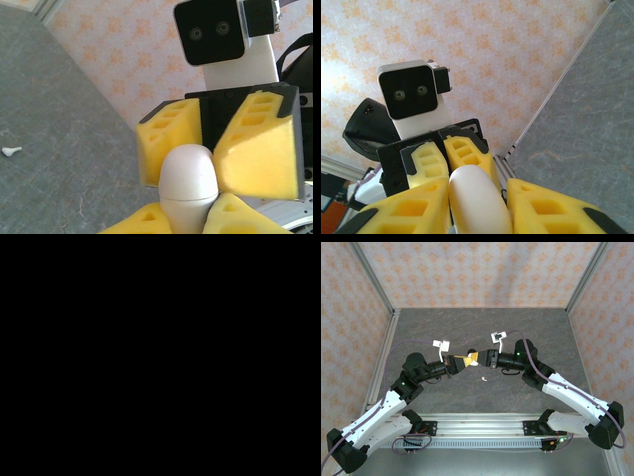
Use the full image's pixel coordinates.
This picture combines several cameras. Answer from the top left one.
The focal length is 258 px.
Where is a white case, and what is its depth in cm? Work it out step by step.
Position in the image: (187, 176)
Edges: (163, 211), (211, 206)
Span in pixels = √((211 − 163)² + (211 − 206)²) = 48 px
Physical span ≈ 1.5 cm
Distance = focal length × physical span ÷ span in pixels = 258 × 1.5 ÷ 48 = 8.1 cm
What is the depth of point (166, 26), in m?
0.739
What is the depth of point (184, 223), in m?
0.081
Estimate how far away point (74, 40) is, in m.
0.818
